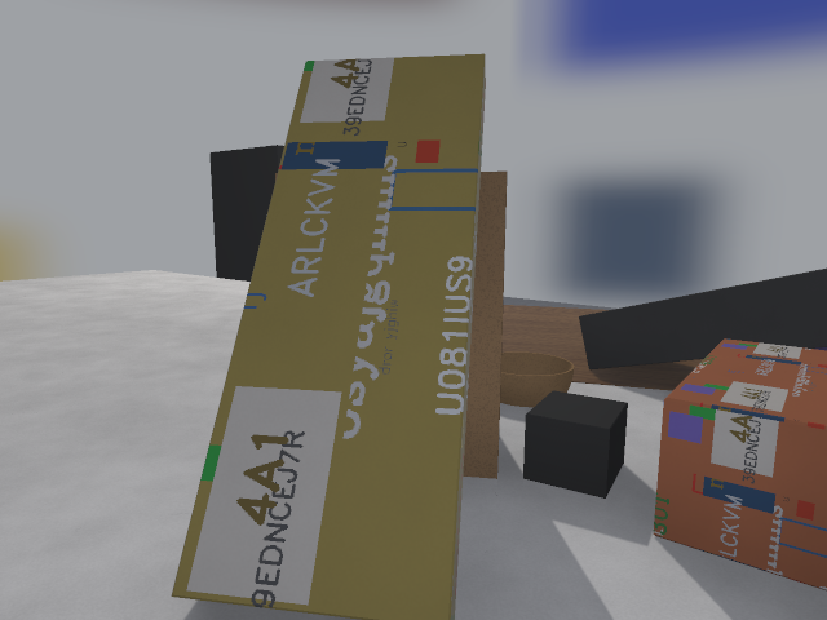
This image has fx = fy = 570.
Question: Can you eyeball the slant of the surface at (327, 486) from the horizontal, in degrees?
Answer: 55

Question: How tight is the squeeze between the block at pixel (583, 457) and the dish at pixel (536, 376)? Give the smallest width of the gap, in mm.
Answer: 53

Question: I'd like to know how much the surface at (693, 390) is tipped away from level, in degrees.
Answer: 0

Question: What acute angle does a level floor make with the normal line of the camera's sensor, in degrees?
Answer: 10

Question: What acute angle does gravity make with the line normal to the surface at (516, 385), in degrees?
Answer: 81

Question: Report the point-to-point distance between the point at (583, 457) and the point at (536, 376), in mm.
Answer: 97

